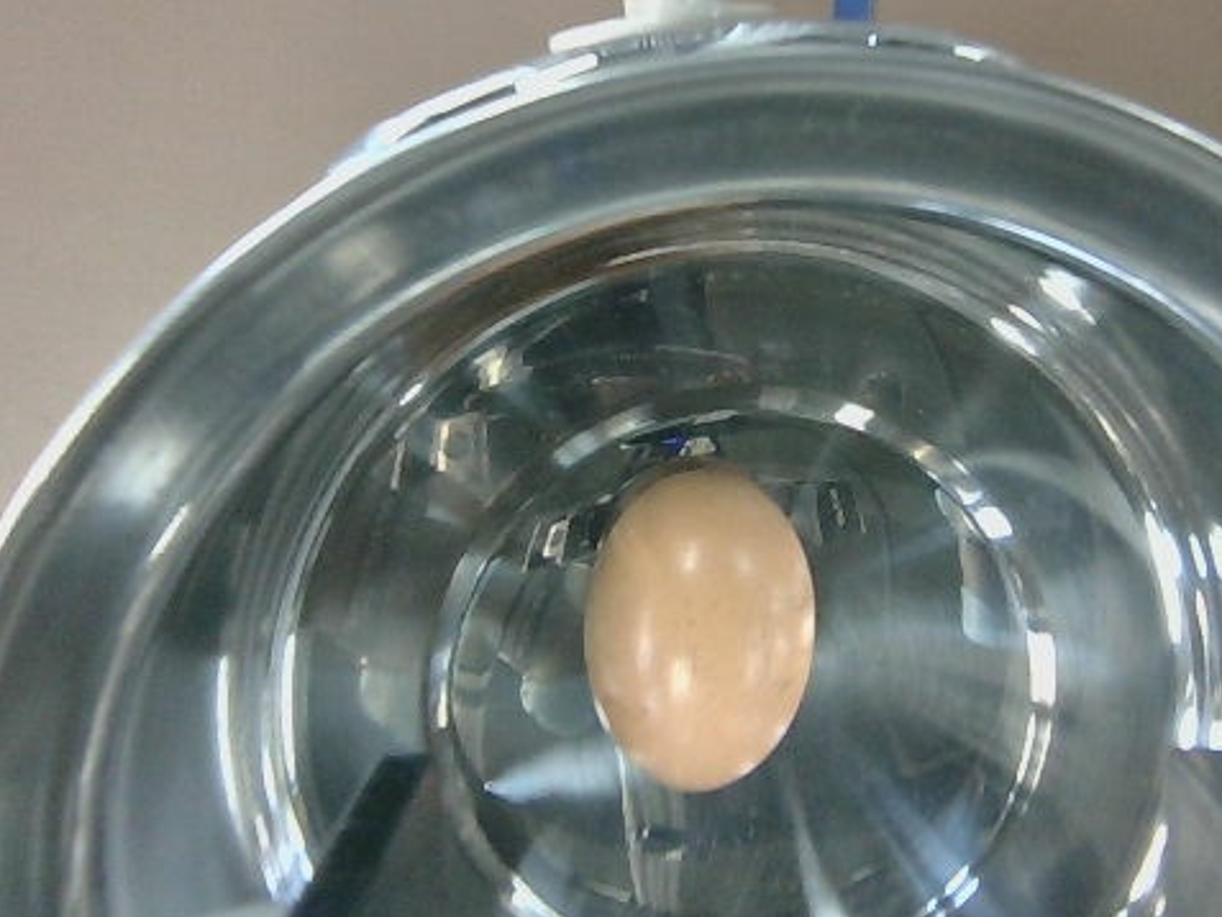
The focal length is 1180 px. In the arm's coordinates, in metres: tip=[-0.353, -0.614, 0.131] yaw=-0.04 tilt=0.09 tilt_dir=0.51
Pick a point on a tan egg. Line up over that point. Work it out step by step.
Tan egg: at (700, 618)
Where the gripper would land: (753, 660)
Error right in the image ≈ -0.009 m
Error up in the image ≈ 0.008 m
Image right, in the arm's axes = (cos(yaw), sin(yaw)) = (cos(-0.04), sin(-0.04)) = (0.999, -0.040)
Image up, in the arm's axes = (-sin(yaw), cos(yaw)) = (0.040, 0.999)
Move = error right · image right + error up · image up = -0.009 · (0.999, -0.040) + 0.008 · (0.040, 0.999) = (-0.009, 0.008) m
Target = tip + move = (-0.353, -0.614) + (-0.009, 0.008) = (-0.362, -0.606) m
Distance to move = √((-0.009)² + 0.008²) = 0.012 m
Lined up before the move (within 0.02 m)? 0.012 < 0.02, so yes
